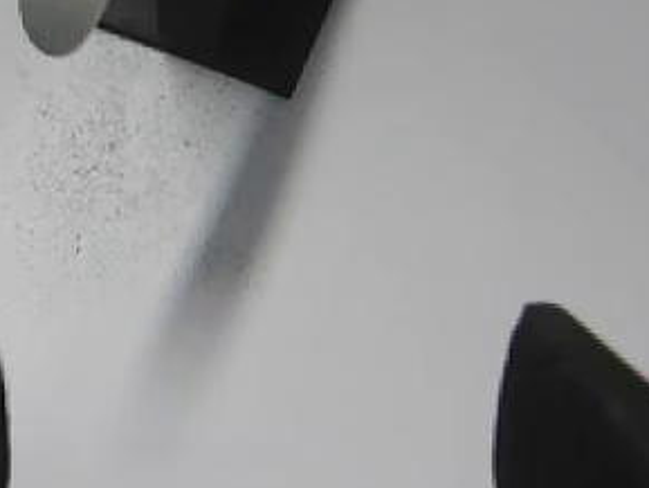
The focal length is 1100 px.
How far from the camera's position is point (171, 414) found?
0.326 m

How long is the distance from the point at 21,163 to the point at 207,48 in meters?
0.071

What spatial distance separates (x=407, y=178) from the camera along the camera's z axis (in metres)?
0.359

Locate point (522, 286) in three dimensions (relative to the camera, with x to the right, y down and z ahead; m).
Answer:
(0.062, 0.013, 0.351)

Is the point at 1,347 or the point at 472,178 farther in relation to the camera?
the point at 472,178

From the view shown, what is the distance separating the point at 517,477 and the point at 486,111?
0.263 m

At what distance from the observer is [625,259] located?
358 millimetres

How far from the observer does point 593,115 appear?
1.227ft

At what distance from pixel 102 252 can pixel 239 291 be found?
4.4 cm

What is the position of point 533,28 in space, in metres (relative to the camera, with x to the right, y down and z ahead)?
(0.073, -0.075, 0.383)

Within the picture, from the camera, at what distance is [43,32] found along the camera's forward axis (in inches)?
8.68

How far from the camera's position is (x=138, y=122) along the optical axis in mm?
356

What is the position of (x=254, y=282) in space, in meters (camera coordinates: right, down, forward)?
(-0.022, 0.012, 0.342)

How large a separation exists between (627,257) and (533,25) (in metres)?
0.087

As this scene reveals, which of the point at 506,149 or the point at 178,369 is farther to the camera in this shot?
the point at 506,149

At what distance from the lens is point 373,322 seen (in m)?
0.342

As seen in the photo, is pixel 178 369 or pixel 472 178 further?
pixel 472 178

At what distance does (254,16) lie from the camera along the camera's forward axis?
36.8 cm

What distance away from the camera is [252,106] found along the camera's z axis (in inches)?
14.26

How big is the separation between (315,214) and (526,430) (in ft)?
0.789

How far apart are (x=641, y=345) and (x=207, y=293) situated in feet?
0.441
